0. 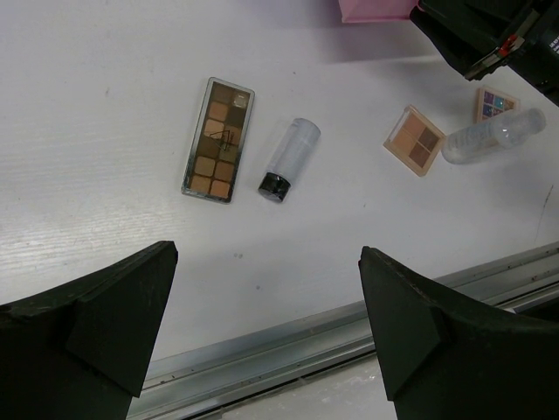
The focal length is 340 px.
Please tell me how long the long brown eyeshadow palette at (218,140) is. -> 12.9 cm.
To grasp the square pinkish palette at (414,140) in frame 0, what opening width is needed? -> 7.0 cm.
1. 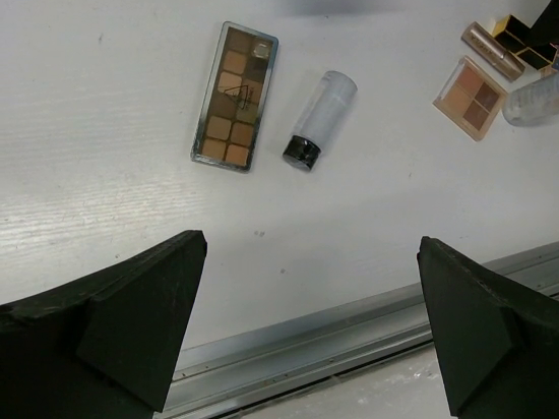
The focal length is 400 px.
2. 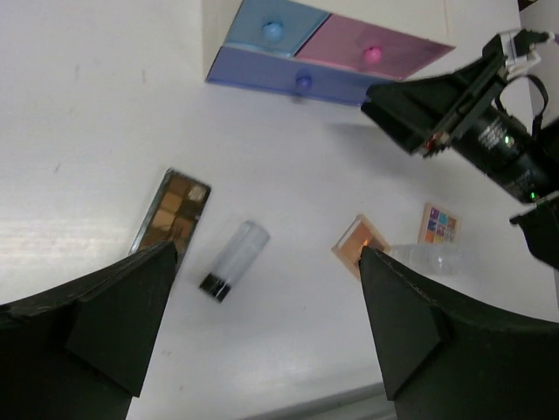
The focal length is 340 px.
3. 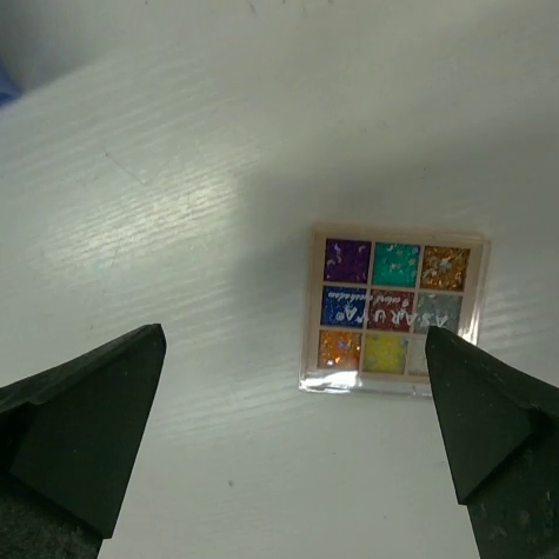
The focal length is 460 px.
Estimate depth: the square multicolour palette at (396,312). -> 19.3 cm.
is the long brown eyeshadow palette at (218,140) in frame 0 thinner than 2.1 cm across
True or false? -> False.
